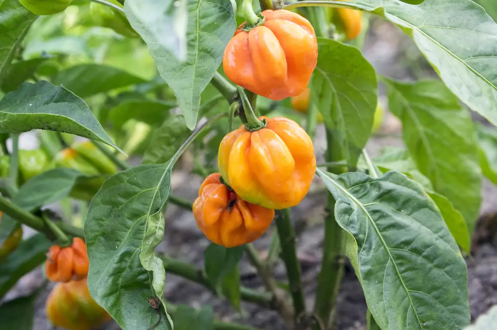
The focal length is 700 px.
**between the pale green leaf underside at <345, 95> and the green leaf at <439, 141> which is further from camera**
the green leaf

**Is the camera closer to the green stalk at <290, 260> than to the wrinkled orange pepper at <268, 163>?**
no

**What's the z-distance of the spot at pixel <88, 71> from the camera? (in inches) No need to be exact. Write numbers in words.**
seventeen inches

